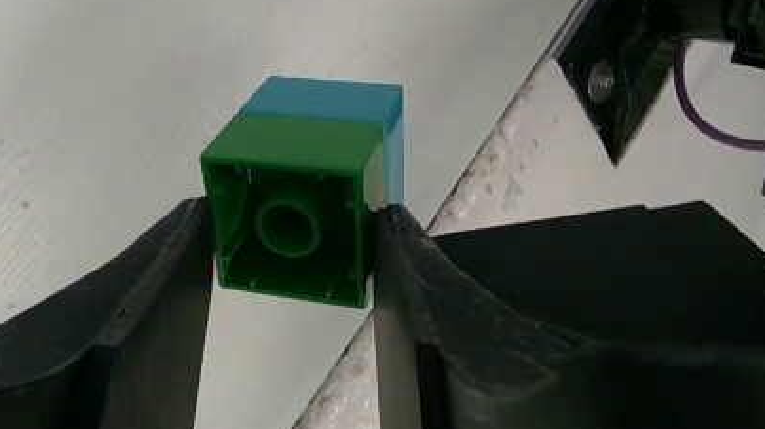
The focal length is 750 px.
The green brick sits 5.6 inches from the camera.
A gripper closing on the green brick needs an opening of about 1.2 inches.
